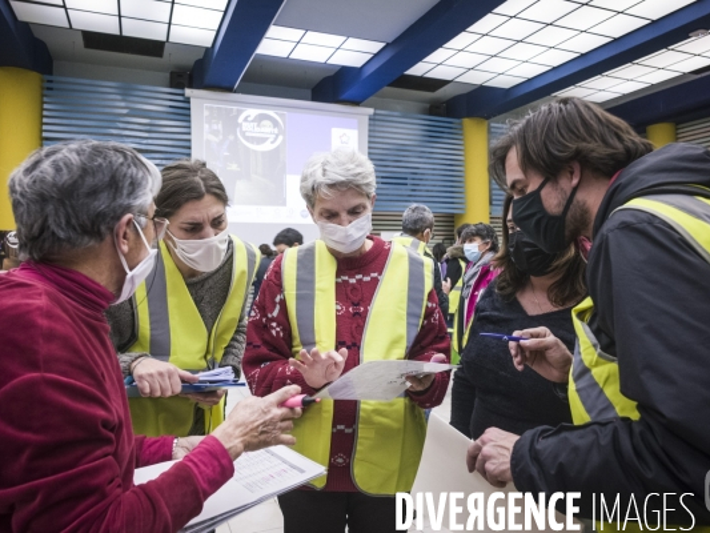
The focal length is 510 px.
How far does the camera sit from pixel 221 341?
1.76 meters

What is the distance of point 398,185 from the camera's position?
8881 mm

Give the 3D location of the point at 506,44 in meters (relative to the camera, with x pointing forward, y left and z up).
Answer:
(6.85, -2.00, 2.93)

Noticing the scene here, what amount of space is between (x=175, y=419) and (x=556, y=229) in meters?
1.24

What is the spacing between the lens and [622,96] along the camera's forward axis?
9.33 meters

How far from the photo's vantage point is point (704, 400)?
0.69 meters

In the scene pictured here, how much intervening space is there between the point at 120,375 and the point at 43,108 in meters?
6.96

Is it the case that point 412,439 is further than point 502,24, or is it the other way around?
point 502,24

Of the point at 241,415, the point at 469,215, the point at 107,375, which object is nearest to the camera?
the point at 107,375

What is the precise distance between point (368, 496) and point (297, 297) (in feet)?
1.99

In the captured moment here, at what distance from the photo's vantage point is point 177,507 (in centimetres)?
84

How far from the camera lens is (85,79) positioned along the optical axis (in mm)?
6888

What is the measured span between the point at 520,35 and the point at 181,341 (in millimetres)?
6456

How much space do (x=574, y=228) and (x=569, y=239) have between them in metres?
0.05

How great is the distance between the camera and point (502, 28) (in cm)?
638

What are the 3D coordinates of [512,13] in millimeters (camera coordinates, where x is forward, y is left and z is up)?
(6008, -1817, 2922)

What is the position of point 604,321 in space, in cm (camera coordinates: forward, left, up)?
(88, -42, -9)

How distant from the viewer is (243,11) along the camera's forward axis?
494cm

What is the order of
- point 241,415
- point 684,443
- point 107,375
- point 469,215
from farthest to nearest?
point 469,215 → point 241,415 → point 107,375 → point 684,443

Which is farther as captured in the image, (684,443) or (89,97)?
(89,97)

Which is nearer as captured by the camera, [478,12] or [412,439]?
[412,439]

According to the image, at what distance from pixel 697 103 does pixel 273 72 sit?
6712 millimetres

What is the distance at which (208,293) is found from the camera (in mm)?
1715
